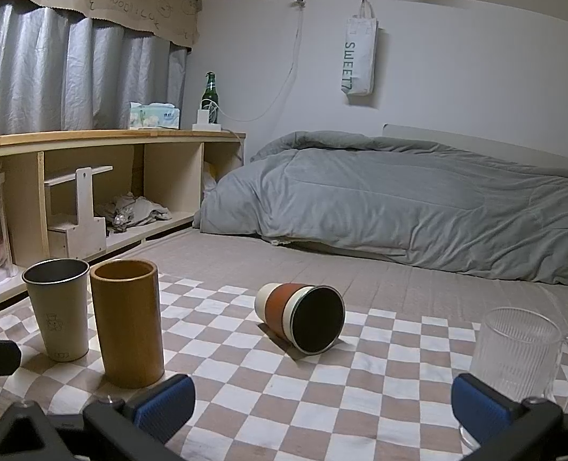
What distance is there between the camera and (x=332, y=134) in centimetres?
144.4

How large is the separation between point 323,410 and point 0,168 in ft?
2.577

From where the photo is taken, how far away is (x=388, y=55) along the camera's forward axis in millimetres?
1419

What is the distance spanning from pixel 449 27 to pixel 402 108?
0.400m

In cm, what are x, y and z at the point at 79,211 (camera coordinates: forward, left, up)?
(80.7, 45.8, 5.3)

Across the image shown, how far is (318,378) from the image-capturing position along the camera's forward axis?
0.410m

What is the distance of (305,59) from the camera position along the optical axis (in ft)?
4.969

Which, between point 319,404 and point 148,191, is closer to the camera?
point 319,404

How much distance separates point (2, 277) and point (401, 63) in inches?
57.55

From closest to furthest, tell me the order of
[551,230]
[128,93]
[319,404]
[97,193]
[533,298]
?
[319,404] < [533,298] < [551,230] < [97,193] < [128,93]

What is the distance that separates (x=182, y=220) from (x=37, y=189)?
1.978ft

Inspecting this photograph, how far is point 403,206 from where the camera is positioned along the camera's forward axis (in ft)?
3.759

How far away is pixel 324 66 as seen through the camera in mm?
1498

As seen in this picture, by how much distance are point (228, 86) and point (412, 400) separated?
1.538 m

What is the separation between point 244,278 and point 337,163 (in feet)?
1.941

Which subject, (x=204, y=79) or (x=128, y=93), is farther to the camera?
(x=204, y=79)

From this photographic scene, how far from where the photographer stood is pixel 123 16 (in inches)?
46.48

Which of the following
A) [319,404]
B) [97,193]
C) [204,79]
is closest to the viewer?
[319,404]

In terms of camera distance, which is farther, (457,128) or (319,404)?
(457,128)

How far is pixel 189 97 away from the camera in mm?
1688

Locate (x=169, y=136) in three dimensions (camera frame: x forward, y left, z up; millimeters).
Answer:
(1136, 344, 284)

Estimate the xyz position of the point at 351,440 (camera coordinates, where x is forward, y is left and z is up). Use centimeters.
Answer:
(30.9, -5.6, -18.3)

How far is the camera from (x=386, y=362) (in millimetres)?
441
